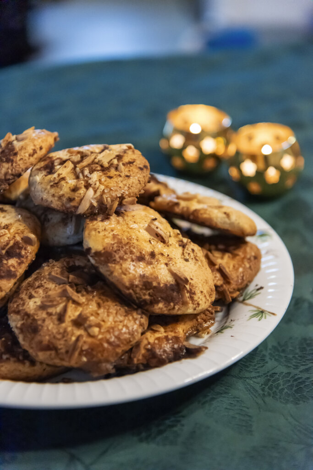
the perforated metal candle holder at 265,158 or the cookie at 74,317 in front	cookie
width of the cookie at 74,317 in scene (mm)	79
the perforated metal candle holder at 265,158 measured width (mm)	71
